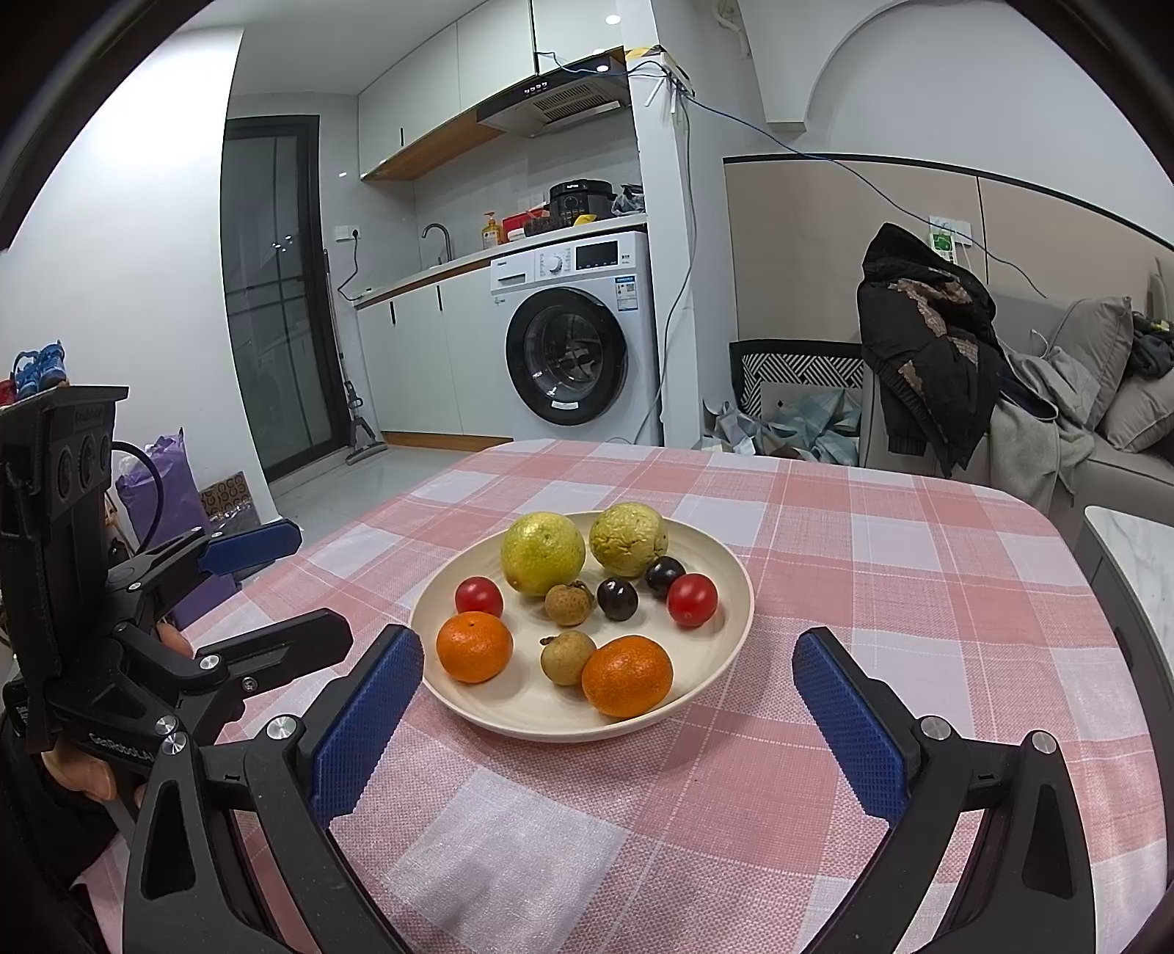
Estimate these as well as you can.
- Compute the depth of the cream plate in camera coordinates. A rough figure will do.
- 21 cm
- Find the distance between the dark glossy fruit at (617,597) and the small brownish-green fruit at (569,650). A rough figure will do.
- 5 cm
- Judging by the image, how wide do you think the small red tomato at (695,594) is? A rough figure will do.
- 3 cm
